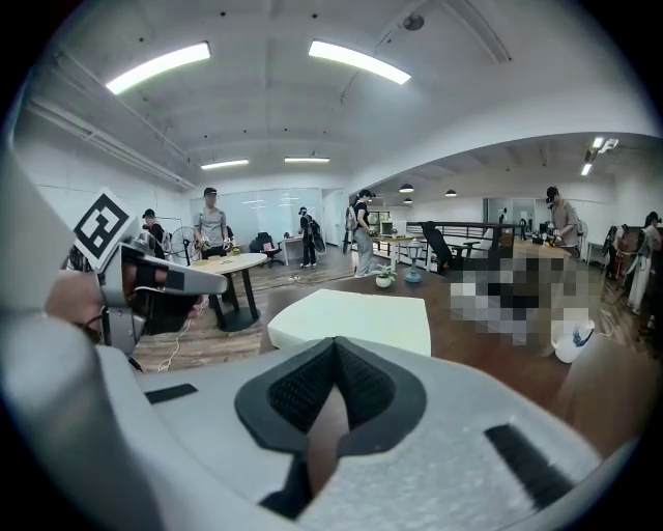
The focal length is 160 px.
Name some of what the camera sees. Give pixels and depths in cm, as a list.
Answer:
- laptop (358, 319): 33.7 cm

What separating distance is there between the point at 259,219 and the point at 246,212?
1.630 feet

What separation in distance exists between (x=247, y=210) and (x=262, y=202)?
551mm

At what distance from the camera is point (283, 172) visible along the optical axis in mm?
4502

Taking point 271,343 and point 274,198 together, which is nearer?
point 271,343

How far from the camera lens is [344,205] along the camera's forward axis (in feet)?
17.848

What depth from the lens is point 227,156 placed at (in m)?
3.585

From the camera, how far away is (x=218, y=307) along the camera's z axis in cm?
150.4

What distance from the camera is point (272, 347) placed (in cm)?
33.1

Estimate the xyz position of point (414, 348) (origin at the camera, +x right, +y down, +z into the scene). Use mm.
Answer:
(140, 151, 231)

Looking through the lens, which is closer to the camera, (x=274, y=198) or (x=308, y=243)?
(x=308, y=243)

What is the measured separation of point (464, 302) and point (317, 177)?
544.8 cm

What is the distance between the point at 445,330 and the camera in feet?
1.087

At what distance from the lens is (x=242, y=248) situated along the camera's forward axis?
4693mm

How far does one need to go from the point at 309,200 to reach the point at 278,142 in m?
2.039

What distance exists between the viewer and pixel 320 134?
149.43 inches

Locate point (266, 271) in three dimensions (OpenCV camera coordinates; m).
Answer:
(-1.776, 0.257, 3.979)

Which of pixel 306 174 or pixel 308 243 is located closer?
pixel 308 243
